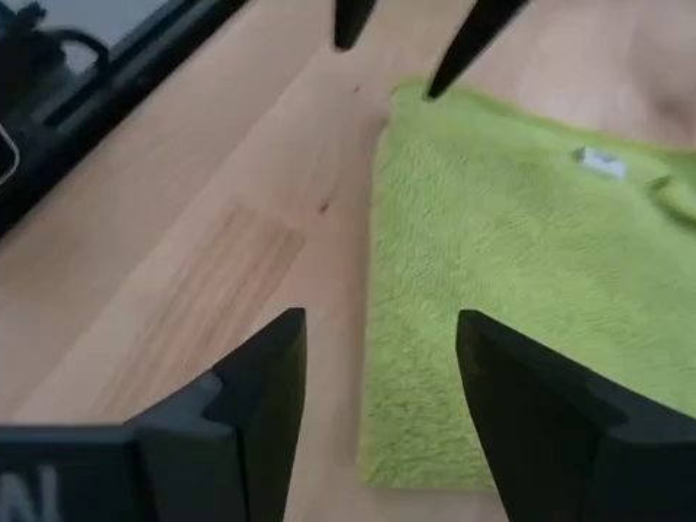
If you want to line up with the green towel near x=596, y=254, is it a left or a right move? right
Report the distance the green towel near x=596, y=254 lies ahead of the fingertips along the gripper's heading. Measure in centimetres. ~8.2 cm
